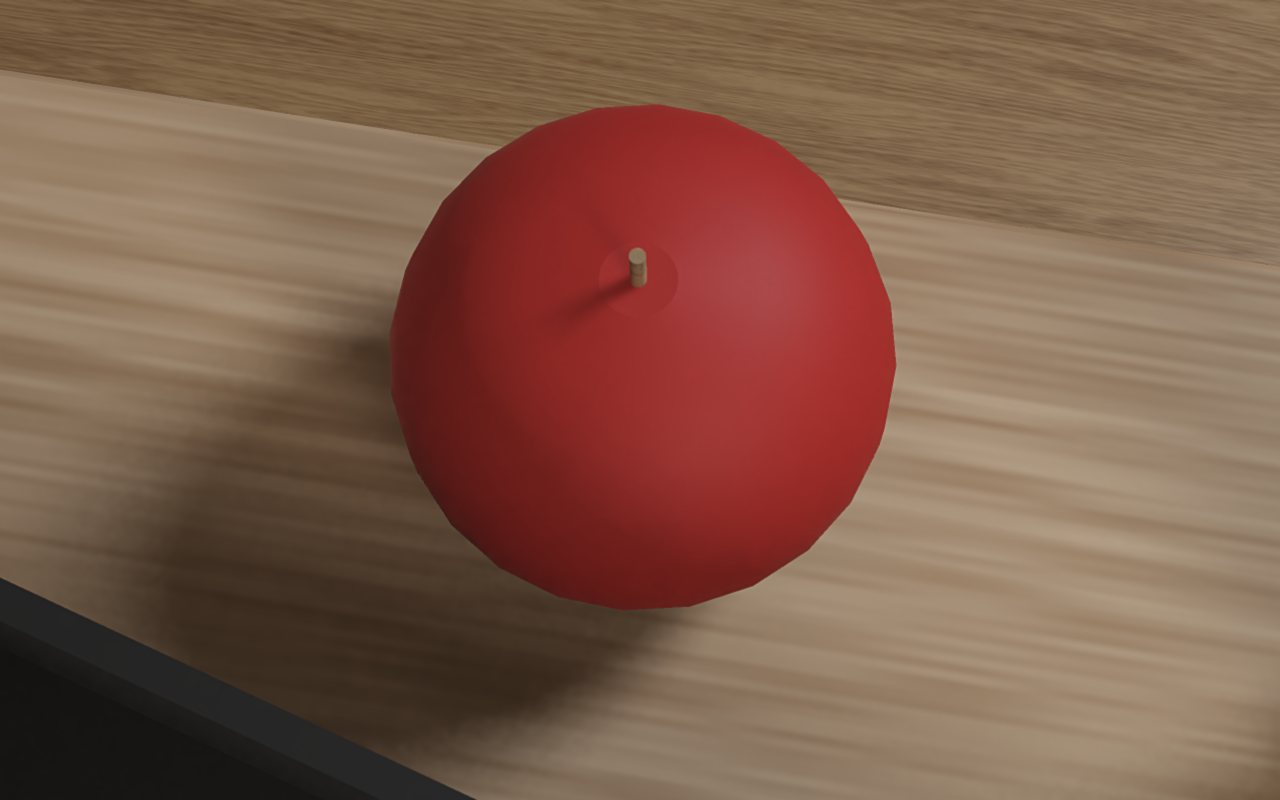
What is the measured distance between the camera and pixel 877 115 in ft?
3.73

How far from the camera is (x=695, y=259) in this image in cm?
35.2

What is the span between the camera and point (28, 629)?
0.34 m

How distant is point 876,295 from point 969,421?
6.0cm

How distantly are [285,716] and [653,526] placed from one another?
0.207 feet

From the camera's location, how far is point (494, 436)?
13.98 inches

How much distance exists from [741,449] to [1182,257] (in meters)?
0.12

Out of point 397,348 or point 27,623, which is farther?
point 397,348

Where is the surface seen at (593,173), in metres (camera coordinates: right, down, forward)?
(-0.007, -0.035, 0.359)

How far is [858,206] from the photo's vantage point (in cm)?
43.7

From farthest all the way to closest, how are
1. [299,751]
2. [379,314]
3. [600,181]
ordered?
1. [379,314]
2. [600,181]
3. [299,751]

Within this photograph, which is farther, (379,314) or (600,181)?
(379,314)

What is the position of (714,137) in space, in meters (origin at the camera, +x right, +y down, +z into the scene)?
(0.012, -0.042, 0.368)

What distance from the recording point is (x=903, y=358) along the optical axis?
1.402 ft

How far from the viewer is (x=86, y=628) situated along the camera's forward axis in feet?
1.11

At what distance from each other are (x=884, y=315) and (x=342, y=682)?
11.9 centimetres

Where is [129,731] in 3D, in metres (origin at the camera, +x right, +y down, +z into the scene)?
(-0.090, 0.058, 0.407)

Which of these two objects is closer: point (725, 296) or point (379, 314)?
point (725, 296)

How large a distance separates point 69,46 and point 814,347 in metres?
0.88

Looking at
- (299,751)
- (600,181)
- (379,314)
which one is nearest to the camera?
(299,751)

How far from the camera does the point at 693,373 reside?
34.8cm

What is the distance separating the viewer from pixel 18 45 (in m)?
1.16

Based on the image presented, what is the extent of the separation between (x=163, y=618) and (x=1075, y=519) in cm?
16.6
